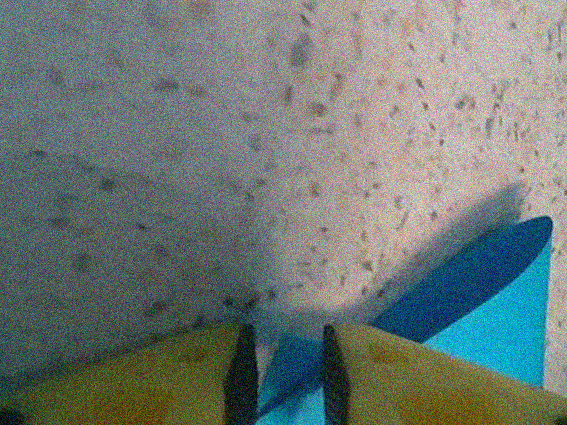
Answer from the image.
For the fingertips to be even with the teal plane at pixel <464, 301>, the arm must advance 0.9in.
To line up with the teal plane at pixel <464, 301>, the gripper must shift right.
